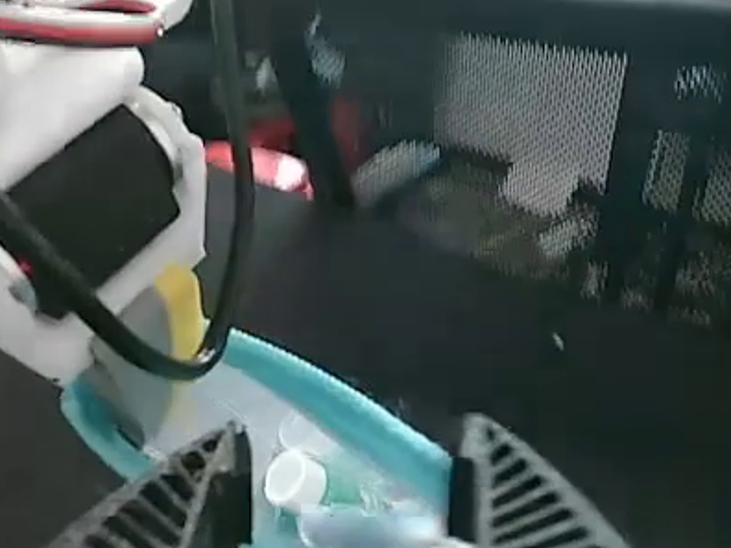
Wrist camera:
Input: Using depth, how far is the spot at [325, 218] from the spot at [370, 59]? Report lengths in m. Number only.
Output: 0.123
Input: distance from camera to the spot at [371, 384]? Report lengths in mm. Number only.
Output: 434
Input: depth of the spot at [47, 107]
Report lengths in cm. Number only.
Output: 19.9
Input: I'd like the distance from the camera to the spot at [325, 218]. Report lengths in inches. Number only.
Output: 23.2
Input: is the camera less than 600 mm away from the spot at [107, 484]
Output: yes
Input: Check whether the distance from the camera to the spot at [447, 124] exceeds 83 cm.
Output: no
